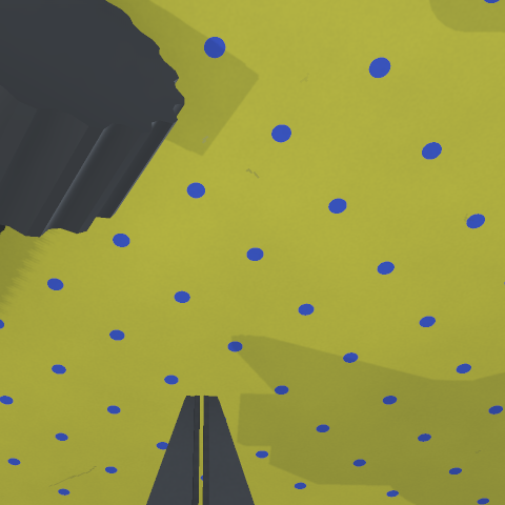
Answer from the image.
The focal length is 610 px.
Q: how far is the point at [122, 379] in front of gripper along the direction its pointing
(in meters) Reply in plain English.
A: The forward offset of the point at [122, 379] from the gripper's fingertips along the gripper's pointing direction is 0.024 meters.
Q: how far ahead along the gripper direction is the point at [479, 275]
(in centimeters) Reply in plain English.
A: Along where the gripper points, the separation between its tips and the point at [479, 275] is 2.4 centimeters.
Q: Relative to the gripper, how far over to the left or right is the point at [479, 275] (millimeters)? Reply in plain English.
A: For the fingers to line up with the point at [479, 275], the hand should shift 64 millimeters right.
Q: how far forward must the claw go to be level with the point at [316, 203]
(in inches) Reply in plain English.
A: The forward distance from the fingertips along the gripper's pointing direction to the point at [316, 203] is 0.9 inches.
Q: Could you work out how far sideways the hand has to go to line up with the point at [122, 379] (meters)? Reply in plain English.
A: I need to move sideways to line up with the point at [122, 379], and the move is 0.022 meters left.
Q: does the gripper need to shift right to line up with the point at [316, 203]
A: yes
